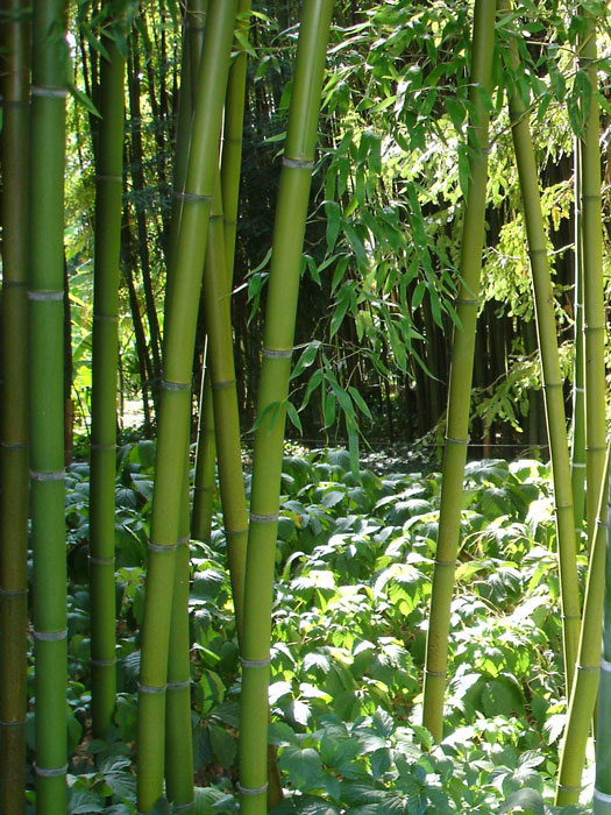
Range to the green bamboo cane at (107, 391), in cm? 323.4
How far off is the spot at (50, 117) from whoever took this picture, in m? 2.645
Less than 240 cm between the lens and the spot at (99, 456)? no
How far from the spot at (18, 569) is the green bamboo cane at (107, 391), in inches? 19.1
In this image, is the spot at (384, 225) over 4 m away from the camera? no
